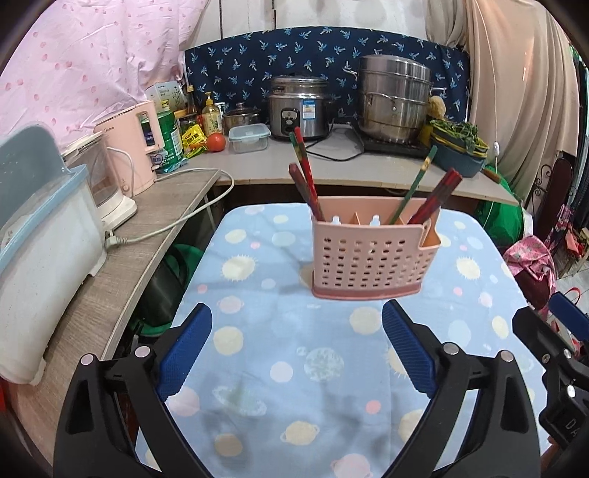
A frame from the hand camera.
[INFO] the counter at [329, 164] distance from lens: 0.644 metres
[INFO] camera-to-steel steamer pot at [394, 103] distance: 0.587 metres
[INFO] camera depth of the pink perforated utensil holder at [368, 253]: 0.273 metres
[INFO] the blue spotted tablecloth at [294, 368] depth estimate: 0.259 metres
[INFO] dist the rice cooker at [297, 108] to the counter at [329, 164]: 0.271 metres
